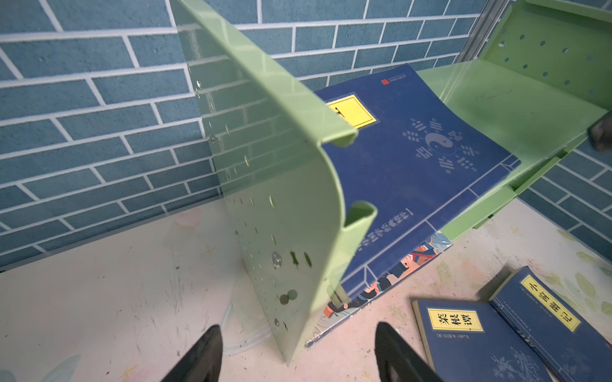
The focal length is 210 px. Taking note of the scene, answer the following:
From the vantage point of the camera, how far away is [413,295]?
0.41 metres

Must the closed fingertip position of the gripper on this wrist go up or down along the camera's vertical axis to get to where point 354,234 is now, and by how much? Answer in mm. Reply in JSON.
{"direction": "up", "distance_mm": 44}

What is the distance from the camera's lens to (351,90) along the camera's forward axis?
0.577 ft

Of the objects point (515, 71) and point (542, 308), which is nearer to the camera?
point (515, 71)

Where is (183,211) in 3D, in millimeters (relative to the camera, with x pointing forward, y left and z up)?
(477, 253, -5)

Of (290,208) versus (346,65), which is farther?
(346,65)

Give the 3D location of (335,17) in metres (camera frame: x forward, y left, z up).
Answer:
(0.388, -0.069, 0.324)

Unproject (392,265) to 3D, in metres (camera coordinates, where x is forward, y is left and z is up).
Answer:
(0.103, -0.045, -0.025)

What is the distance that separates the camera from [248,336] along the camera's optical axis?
342 millimetres

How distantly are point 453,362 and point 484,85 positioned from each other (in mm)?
396

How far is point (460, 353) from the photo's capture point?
1.134 feet

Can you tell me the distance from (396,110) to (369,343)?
335mm

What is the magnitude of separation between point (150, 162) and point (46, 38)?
0.611 feet

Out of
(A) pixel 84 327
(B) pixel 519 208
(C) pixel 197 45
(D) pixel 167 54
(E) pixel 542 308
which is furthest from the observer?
(B) pixel 519 208

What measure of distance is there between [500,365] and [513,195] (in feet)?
0.92

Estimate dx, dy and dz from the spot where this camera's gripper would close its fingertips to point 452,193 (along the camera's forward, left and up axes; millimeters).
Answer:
(39, -97, 60)

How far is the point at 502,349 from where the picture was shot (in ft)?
1.17

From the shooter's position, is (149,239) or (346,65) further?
(346,65)

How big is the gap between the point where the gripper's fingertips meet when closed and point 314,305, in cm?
1.4

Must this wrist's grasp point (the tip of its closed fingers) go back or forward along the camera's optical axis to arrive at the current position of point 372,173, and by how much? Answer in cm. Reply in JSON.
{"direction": "forward", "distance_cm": 4.2}

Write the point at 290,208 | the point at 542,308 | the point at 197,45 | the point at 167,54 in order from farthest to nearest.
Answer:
the point at 542,308 > the point at 167,54 > the point at 197,45 > the point at 290,208

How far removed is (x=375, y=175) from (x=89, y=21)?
1.217 ft

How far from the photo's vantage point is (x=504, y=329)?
1.227 ft

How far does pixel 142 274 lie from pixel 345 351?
1.227ft

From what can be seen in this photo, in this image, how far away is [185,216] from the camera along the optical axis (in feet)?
1.53

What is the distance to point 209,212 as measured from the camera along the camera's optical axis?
479 mm

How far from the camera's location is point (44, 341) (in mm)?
321
